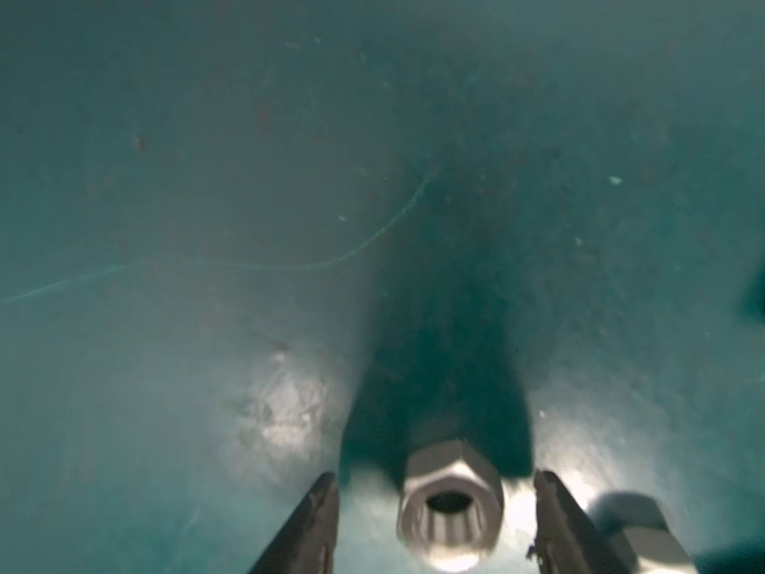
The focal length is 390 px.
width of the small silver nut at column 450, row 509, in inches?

1.0

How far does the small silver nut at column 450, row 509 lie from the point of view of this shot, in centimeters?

10.0

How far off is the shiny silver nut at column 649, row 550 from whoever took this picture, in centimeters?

9.8

